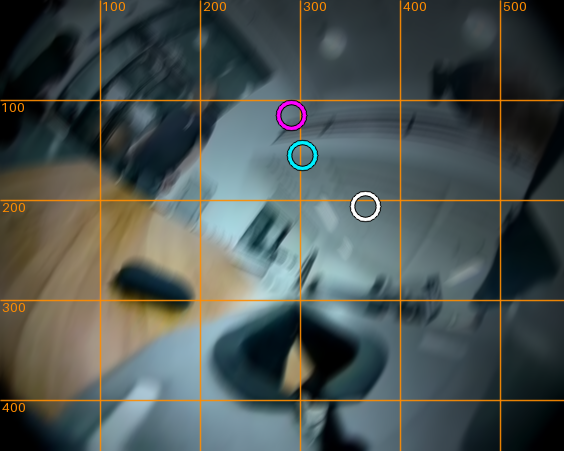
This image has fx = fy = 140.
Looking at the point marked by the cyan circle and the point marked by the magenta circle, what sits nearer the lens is the point marked by the cyan circle.
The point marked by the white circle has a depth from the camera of 2.32m.
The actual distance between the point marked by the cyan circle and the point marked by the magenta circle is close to 1.98m.
